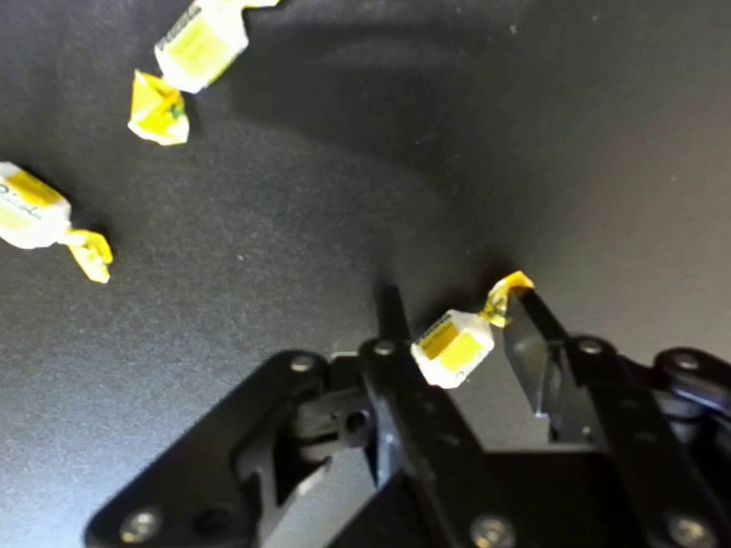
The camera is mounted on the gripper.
Prompt: What's the range from the camera to the spot at (719, 276)? (Unit: m) Just the number.
Response: 0.18

Prompt: Am I right that the spot at (229, 447) is closer to the camera than the spot at (648, 165), or not? True or false?
Response: true

Prompt: For this image, determine the depth of the spot at (72, 167). (Unit: m) Just the number.
Response: 0.16

